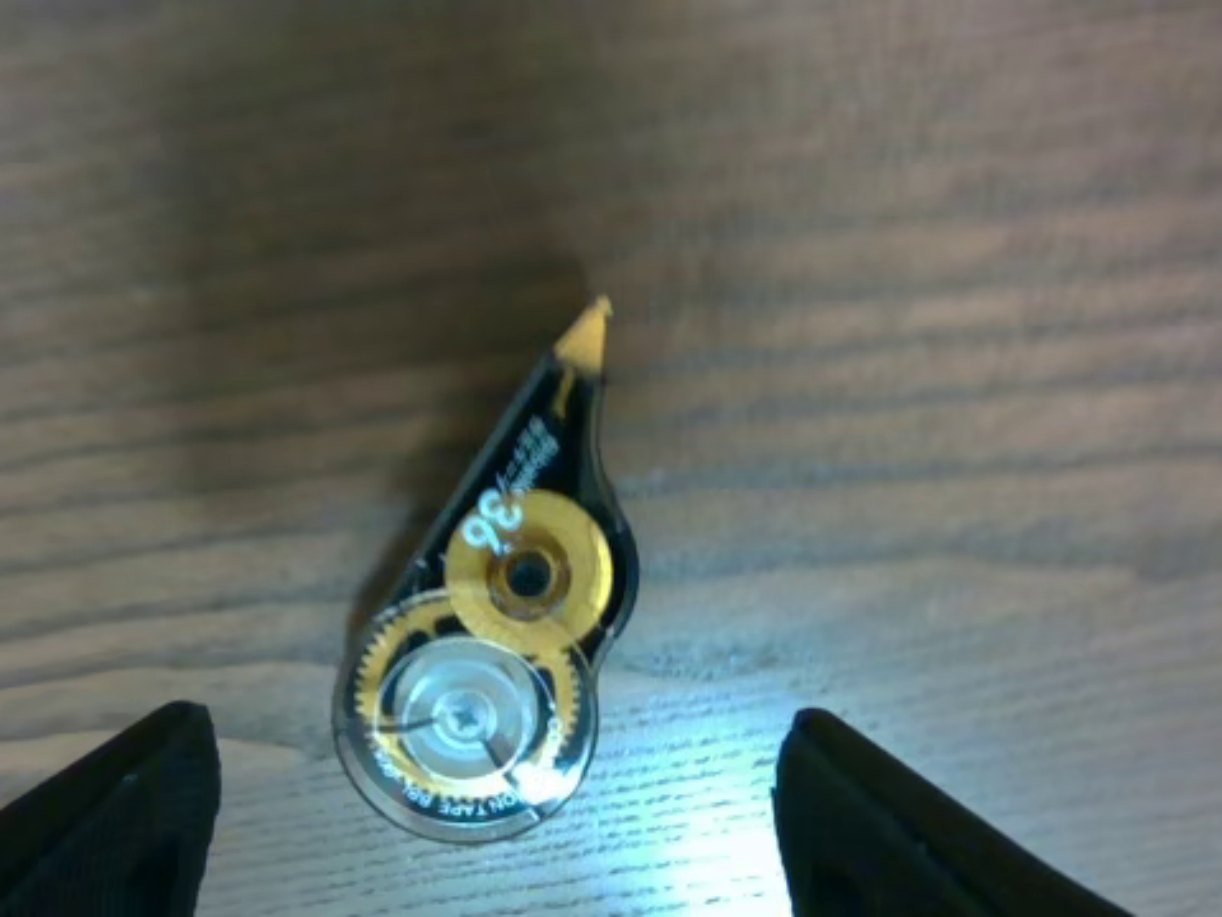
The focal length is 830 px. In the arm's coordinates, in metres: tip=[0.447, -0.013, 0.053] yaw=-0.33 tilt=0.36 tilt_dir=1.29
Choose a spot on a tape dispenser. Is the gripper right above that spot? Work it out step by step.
Tape dispenser: pixel (487, 635)
Going straight down, the gripper lands at: (493, 630)
Offset right in the picture ~ -0.002 m
Offset up in the picture ~ -0.001 m
Picture right, in the arm's axes = (cos(yaw), sin(yaw)) = (cos(-0.33), sin(-0.33)) = (0.946, -0.324)
Picture up, in the arm's axes = (-sin(yaw), cos(yaw)) = (0.324, 0.946)
Move = offset right * picture right + offset up * picture up = -0.002 * (0.946, -0.324) + (-0.001) * (0.324, 0.946) = (-0.002, 0.000) m
New position = tip + move = (0.447, -0.013) + (-0.002, 0.000) = (0.445, -0.013) m
Length of the move = sqrt((-0.002)**2 + 0.000**2) = 0.002 m
Lined up (within 0.02 m)? 0.002 < 0.02, so yes
